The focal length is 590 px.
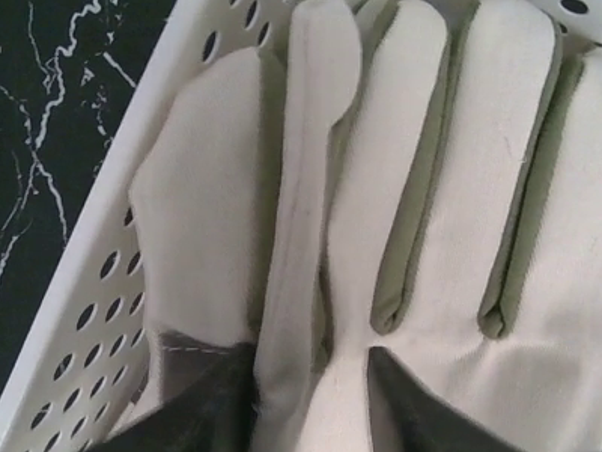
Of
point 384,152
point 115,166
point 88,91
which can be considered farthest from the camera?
point 88,91

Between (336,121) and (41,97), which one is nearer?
(336,121)

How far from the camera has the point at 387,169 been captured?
155mm

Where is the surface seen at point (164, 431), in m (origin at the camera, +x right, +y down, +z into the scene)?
(-0.021, 0.031, 0.087)

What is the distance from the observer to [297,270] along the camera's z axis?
14.3 cm

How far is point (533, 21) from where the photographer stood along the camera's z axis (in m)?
0.153

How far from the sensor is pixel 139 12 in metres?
0.221

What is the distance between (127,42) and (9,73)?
1.82 inches

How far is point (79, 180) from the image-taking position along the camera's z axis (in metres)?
0.224

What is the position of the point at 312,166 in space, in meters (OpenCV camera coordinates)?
(0.003, -0.014, 0.142)

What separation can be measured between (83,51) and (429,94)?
13.5 cm

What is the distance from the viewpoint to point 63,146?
8.83 inches

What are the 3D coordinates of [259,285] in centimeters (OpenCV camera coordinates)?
(-1.0, 1.5, 15.0)

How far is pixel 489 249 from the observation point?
16.2 centimetres

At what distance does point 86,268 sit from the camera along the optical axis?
0.451ft

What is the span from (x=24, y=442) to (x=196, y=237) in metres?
0.070

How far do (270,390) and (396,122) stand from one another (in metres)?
0.075

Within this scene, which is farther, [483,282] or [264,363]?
[483,282]

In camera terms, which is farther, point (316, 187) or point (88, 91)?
point (88, 91)

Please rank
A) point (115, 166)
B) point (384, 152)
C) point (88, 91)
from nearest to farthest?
point (115, 166) → point (384, 152) → point (88, 91)

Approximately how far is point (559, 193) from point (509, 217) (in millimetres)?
14

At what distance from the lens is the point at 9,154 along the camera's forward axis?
0.226m
